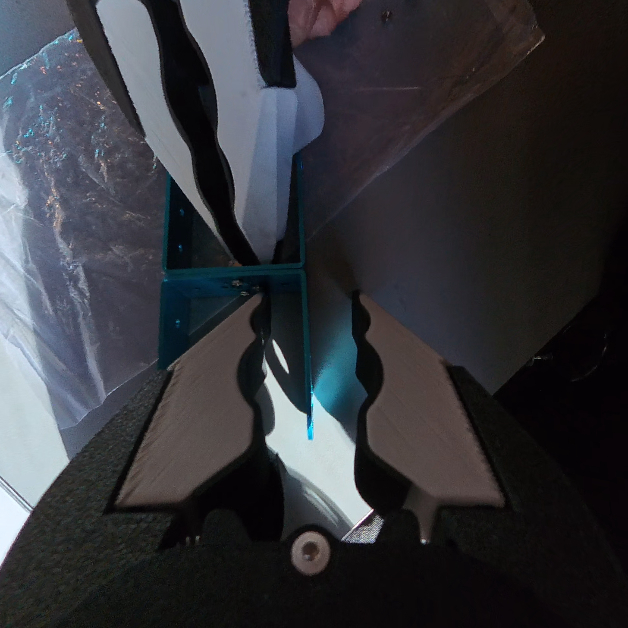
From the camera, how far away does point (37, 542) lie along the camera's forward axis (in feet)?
0.180

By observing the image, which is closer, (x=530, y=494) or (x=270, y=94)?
(x=530, y=494)

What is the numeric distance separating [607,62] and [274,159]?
190mm

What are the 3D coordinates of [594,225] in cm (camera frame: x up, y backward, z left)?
(4.0, -16.1, -12.9)

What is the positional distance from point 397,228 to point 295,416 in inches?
3.84

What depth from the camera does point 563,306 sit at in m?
0.153

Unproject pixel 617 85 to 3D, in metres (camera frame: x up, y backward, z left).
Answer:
(0.113, -0.177, -0.151)

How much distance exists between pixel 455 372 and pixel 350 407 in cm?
6.3

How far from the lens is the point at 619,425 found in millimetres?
134

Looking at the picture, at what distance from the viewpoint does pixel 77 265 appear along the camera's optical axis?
6.49 inches

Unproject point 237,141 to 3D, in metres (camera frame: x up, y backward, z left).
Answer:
(0.055, -0.116, 0.025)

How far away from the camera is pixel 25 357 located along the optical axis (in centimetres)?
15.5

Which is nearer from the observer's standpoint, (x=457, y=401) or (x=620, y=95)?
(x=457, y=401)

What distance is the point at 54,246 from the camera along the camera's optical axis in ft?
0.550

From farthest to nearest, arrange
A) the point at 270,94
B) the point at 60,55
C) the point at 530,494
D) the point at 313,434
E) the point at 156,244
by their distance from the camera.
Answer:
the point at 60,55, the point at 156,244, the point at 313,434, the point at 270,94, the point at 530,494

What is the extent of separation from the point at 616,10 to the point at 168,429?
287 mm

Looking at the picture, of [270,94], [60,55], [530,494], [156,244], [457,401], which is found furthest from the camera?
[60,55]

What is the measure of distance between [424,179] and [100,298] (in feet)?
0.531

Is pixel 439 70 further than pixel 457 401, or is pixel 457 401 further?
pixel 439 70

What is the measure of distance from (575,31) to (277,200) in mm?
191

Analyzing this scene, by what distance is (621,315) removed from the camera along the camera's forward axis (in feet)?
0.483

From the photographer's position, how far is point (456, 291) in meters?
0.156

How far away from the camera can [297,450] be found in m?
0.142
